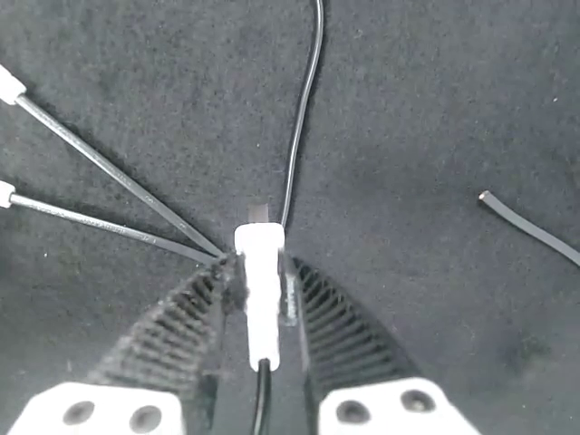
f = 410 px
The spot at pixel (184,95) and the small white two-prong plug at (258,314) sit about 98 millimeters from each other.
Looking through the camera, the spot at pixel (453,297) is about 202 millimeters away.
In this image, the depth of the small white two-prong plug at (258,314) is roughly 123 millimeters.
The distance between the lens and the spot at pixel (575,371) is 218 millimeters.
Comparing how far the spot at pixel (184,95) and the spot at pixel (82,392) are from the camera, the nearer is the spot at pixel (82,392).
